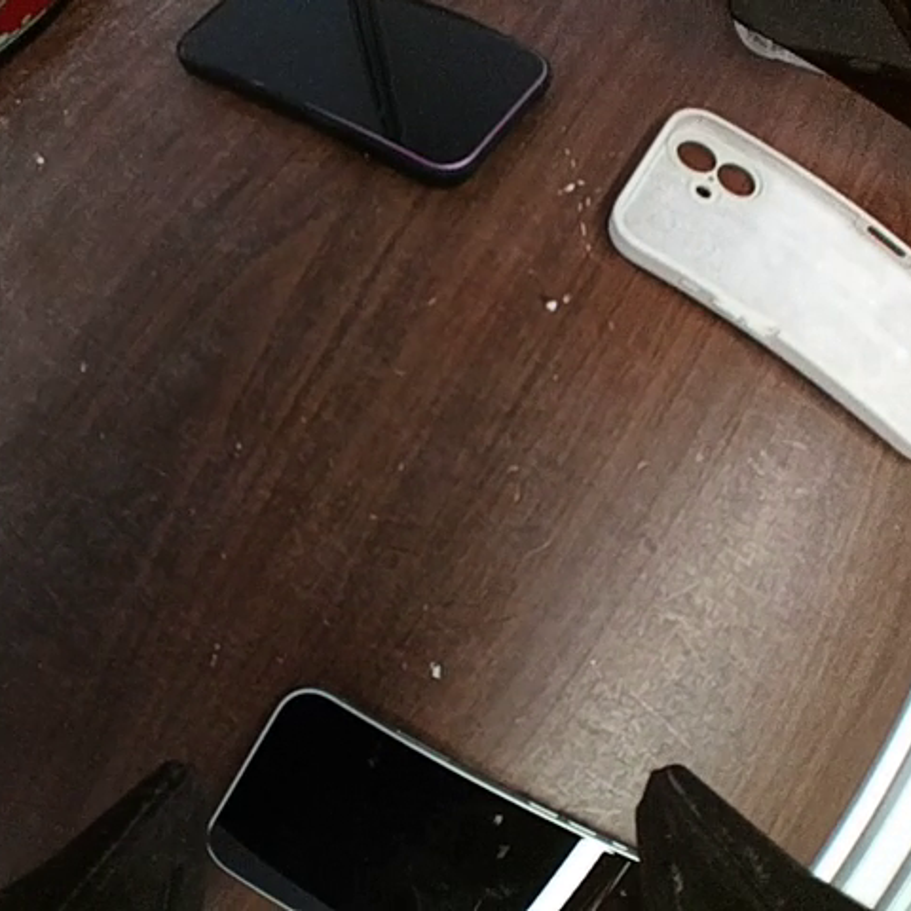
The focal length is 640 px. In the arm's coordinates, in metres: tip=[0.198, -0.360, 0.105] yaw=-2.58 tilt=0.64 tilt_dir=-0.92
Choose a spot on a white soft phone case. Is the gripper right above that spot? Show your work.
White soft phone case: at (786, 260)
Going straight down, the gripper lands at: (442, 716)
Gap right in the image ≈ 0.127 m
Gap up in the image ≈ 0.152 m
Image right, in the arm's axes = (cos(yaw), sin(yaw)) = (cos(-2.58), sin(-2.58)) = (-0.846, -0.533)
Image up, in the arm's axes = (-sin(yaw), cos(yaw)) = (0.533, -0.846)
Move = gap right × image right + gap up × image up = 0.127 × (-0.846, -0.533) + 0.152 × (0.533, -0.846) = (-0.026, -0.196) m
New position = tip + move = (0.198, -0.360) + (-0.026, -0.196) = (0.172, -0.556) m
Distance to move = √((-0.026)² + (-0.196)²) = 0.198 m
Lined up (within 0.02 m)? 0.198 ≥ 0.02, so no
